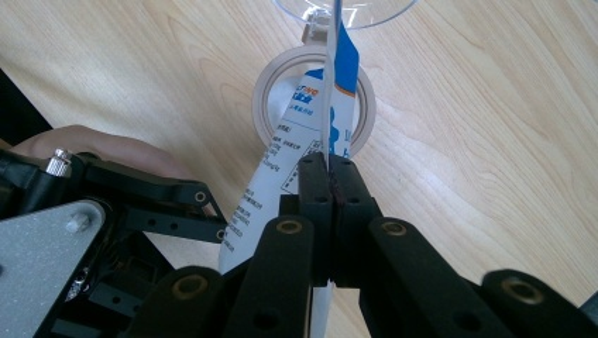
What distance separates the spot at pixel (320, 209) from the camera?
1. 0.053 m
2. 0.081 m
2. 0.081 m
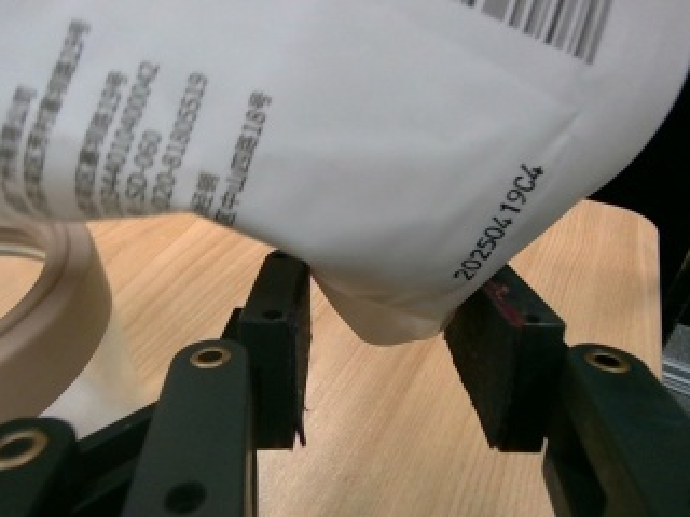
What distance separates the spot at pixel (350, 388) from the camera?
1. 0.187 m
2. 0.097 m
1. 0.187 m
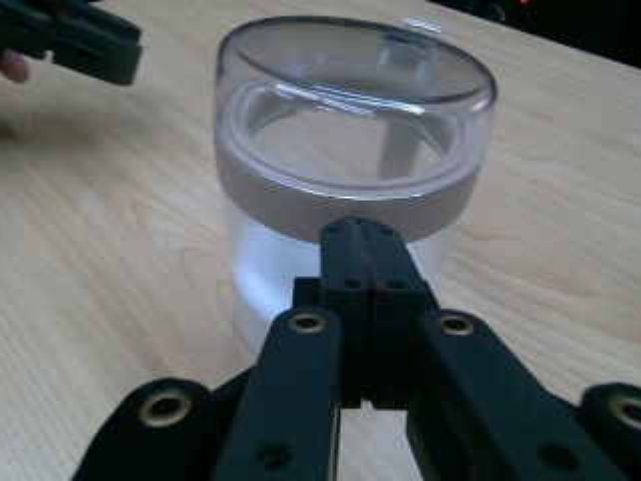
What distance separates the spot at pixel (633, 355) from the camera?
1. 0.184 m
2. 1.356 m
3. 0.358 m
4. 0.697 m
1. 0.184 m
